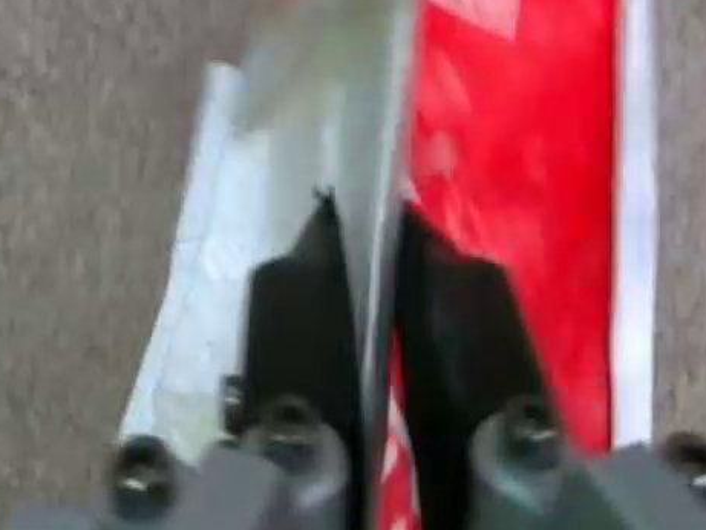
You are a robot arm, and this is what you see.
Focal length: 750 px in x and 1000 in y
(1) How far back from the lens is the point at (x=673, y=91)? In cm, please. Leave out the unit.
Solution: 20.9
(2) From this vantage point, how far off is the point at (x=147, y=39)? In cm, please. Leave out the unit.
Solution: 16.9
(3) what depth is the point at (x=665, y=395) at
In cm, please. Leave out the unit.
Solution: 19.0
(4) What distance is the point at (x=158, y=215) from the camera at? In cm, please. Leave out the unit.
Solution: 16.2
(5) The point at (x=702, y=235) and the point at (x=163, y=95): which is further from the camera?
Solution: point at (x=702, y=235)
